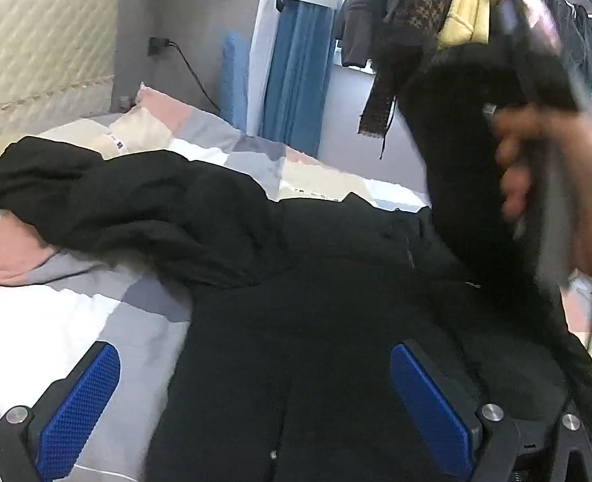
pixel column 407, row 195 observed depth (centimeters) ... 89.1
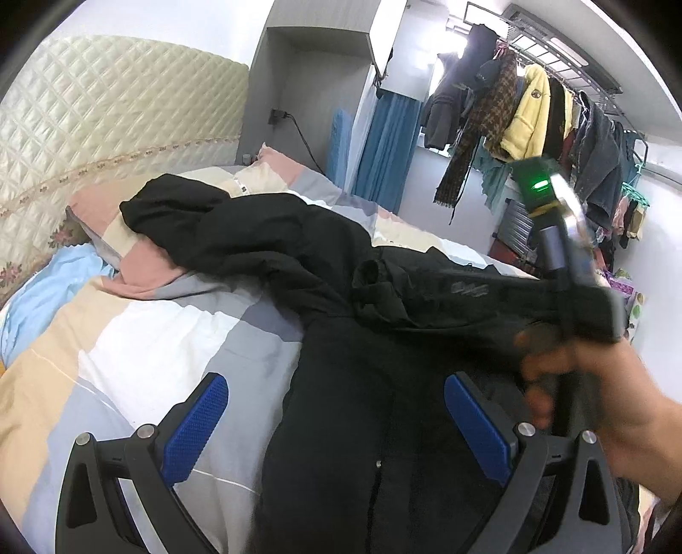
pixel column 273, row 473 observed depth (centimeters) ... 14.0
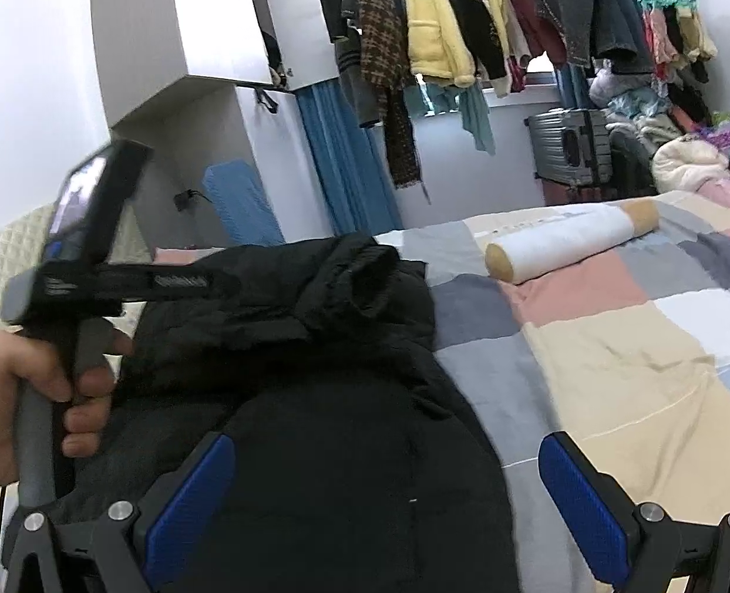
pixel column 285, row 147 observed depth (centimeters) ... 180.7
